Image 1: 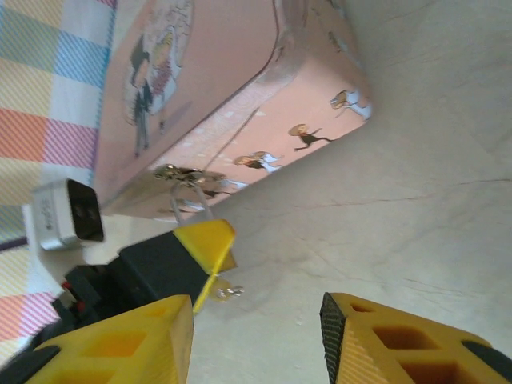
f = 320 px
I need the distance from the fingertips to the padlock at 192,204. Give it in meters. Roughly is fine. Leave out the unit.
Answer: 0.21
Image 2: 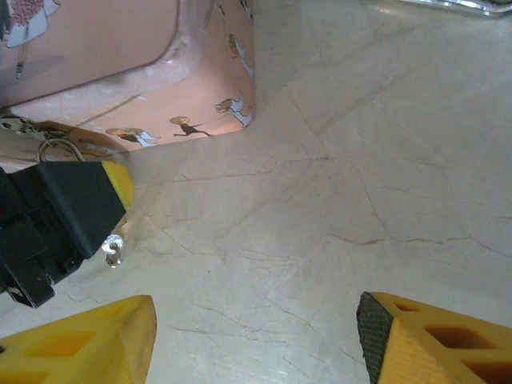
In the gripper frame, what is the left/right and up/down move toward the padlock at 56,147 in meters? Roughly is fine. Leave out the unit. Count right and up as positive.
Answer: -0.13, +0.01
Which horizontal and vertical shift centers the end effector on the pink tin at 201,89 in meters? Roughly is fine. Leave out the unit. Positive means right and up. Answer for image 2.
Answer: -0.03, +0.05
